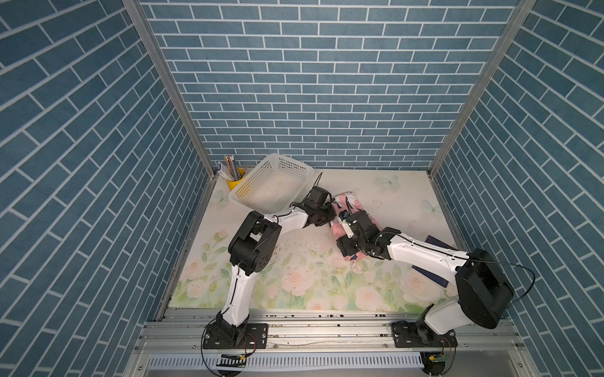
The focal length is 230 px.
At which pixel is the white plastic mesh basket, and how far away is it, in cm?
(277, 185), 116.8 cm
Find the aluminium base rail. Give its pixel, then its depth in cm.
(360, 333), 76.6 cm
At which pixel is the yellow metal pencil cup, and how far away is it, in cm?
(232, 185), 105.9 cm
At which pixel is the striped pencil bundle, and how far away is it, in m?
(236, 174), 1.070 m
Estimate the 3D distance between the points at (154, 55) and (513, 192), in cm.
130.7
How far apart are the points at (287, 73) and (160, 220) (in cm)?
72.2
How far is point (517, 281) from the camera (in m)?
0.754
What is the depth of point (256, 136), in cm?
109.2
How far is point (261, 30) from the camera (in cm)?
77.1
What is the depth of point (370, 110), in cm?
99.0
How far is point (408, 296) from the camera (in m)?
0.840
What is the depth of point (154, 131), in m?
0.822
